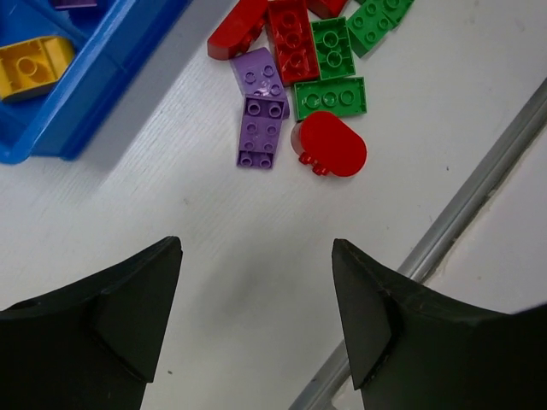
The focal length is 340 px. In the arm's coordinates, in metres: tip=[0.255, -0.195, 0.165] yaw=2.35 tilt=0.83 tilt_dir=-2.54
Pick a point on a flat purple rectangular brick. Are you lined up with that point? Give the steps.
Flat purple rectangular brick: pixel (261, 128)
Going straight down, the gripper lands at: (231, 215)
Error right in the picture ≈ 0.022 m
Error up in the picture ≈ 0.072 m
Picture right, in the arm's axes = (cos(yaw), sin(yaw)) = (cos(2.35), sin(2.35)) = (-0.703, 0.711)
Picture up, in the arm's axes = (-sin(yaw), cos(yaw)) = (-0.711, -0.703)
Move = error right × picture right + error up × picture up = 0.022 × (-0.703, 0.711) + 0.072 × (-0.711, -0.703) = (-0.067, -0.035) m
Goal = tip + move = (0.255, -0.195) + (-0.067, -0.035) = (0.188, -0.230) m
Distance to move = √((-0.067)² + (-0.035)²) = 0.076 m
Lined up (within 0.02 m)? 0.076 ≥ 0.02, so no
